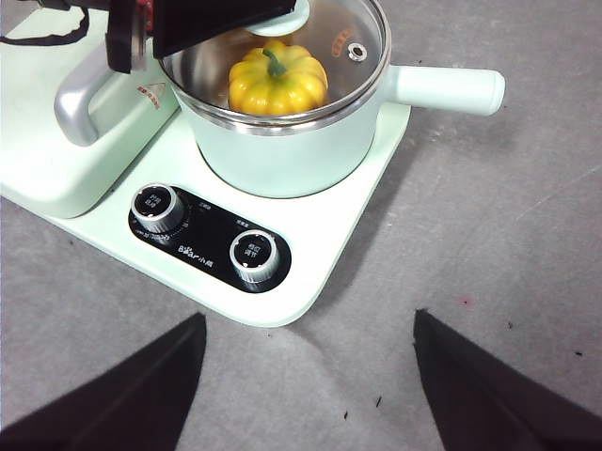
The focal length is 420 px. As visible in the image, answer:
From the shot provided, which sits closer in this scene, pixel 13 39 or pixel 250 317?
pixel 250 317

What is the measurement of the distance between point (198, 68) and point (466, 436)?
11.94 inches

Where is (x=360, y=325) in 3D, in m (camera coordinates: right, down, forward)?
(0.042, 0.083, 0.345)

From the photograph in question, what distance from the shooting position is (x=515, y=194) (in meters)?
0.394

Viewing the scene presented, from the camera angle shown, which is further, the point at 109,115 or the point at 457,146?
the point at 457,146

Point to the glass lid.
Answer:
(350, 38)

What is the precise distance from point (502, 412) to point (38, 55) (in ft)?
1.412

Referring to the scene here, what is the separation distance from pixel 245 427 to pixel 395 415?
0.111 m

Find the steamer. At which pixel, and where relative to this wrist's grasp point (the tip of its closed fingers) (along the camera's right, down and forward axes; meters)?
[283, 151], offset (-0.017, -0.077, 0.155)

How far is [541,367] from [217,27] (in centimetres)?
33.4

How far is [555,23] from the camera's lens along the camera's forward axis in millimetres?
495

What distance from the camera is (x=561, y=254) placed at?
0.367 m

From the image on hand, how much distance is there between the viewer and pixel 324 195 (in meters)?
0.337

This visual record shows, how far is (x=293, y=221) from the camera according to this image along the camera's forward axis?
328 mm

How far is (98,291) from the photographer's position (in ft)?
1.190

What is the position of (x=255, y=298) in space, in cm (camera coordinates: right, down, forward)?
(-3.8, 5.3, 30.1)

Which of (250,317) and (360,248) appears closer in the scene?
(250,317)

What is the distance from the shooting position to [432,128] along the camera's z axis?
432mm

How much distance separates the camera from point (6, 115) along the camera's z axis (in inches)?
13.14

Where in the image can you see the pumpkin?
(277, 79)
